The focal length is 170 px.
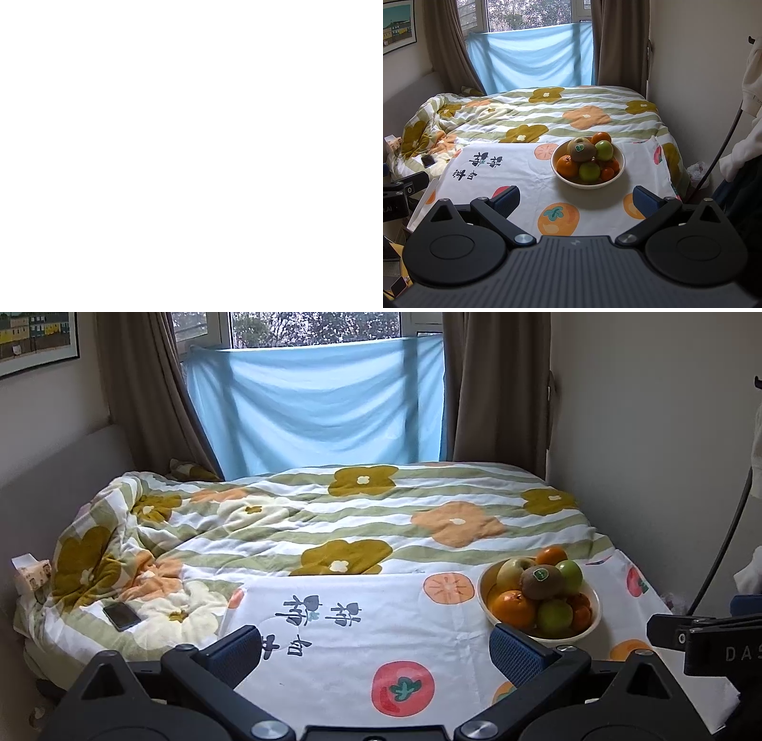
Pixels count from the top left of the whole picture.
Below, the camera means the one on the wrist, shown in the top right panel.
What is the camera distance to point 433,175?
27.38 inches

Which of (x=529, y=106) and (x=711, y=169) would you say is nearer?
(x=711, y=169)

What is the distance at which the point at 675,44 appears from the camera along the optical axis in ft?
2.95

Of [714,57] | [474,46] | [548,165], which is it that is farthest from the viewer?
[474,46]

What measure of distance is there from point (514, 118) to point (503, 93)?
44.0 centimetres

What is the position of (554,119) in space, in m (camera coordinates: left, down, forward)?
(0.118, -0.156, 1.050)

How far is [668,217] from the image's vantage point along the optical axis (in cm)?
6.9

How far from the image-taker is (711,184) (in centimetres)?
69.8

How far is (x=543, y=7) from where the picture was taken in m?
1.27

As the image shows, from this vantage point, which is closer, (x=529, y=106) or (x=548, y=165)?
(x=548, y=165)

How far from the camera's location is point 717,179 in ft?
2.15

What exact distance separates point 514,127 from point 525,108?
0.24 m

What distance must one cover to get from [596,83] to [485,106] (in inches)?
40.42

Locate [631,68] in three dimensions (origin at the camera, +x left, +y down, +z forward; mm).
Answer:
(-530, -712, 1468)

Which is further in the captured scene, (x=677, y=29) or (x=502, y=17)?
(x=502, y=17)

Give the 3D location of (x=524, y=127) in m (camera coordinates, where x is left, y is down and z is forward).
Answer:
(0.295, -0.104, 1.004)

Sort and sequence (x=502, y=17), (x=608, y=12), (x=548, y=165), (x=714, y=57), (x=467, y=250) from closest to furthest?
(x=467, y=250), (x=548, y=165), (x=714, y=57), (x=608, y=12), (x=502, y=17)

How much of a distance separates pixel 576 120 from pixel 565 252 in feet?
3.26

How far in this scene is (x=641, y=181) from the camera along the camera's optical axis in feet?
1.43

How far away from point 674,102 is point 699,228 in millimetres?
1237

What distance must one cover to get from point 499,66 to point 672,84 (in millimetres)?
1599

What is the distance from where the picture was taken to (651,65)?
1.33m

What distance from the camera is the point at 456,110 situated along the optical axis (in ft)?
3.90
